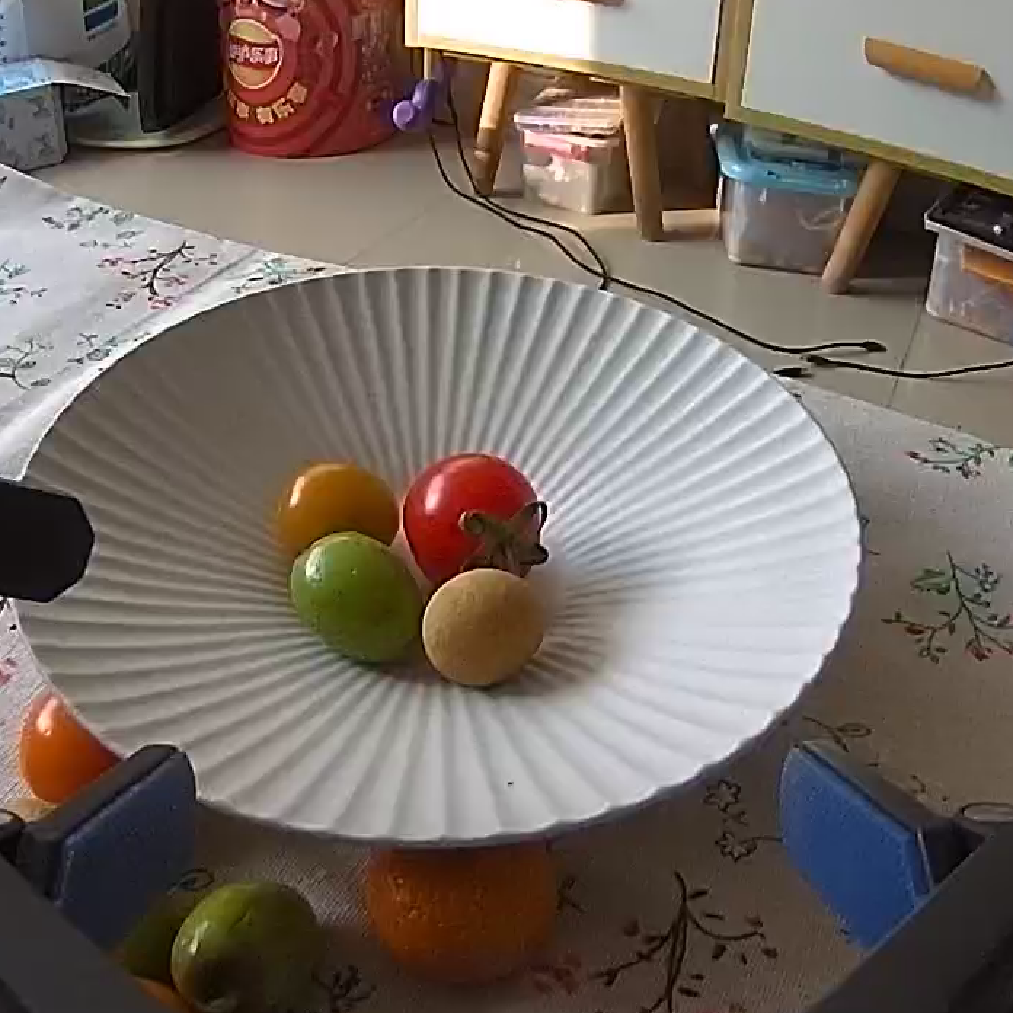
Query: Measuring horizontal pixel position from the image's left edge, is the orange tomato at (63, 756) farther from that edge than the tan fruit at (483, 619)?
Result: no
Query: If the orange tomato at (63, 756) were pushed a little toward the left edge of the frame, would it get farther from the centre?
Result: yes
